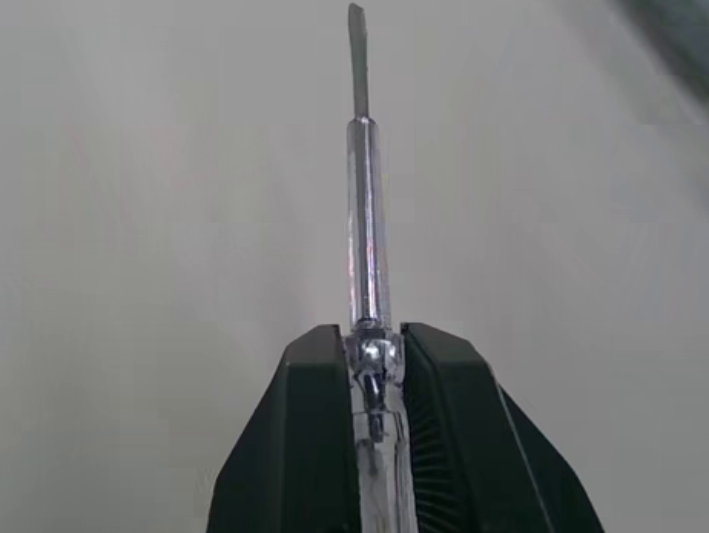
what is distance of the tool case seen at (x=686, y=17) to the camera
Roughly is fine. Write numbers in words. Eight inches.
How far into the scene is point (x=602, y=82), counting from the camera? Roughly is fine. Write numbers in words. Eight inches.
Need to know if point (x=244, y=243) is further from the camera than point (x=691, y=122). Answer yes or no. No.
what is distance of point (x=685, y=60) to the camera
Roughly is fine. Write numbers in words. Eight inches.
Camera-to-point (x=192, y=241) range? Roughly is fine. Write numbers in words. Seven inches.
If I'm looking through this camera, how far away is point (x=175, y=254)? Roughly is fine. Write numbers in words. Seven inches.
